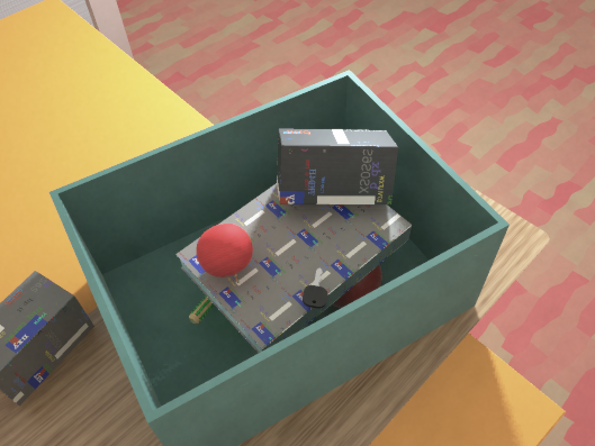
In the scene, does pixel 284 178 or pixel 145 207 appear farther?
pixel 145 207

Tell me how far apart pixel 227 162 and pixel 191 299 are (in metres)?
0.183

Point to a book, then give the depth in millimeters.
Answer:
(296, 262), 650 millimeters

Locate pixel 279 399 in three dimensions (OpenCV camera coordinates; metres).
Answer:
(-0.019, 0.185, 0.609)

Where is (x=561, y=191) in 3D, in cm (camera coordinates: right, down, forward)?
(74.4, -8.9, 164.0)

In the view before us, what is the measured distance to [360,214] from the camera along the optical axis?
68.5cm

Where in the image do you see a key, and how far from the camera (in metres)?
(315, 293), 0.619 metres

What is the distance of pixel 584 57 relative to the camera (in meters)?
1.999

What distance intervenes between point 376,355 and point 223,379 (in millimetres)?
226

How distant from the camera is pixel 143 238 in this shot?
0.773m

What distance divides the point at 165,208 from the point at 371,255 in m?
0.279

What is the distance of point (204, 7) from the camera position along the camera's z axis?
2255 mm

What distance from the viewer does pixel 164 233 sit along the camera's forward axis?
0.787 meters

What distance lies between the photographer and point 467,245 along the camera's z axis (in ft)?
1.931

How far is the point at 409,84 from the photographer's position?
1.940 metres

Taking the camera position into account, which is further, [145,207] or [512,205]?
[512,205]

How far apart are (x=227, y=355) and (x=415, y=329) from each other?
0.226 m

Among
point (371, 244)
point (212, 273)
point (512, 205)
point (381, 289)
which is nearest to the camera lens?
point (381, 289)

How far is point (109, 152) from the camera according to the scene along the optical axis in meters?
0.925

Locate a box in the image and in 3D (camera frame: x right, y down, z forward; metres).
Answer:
(25, 337), at (-0.301, 0.127, 0.644)
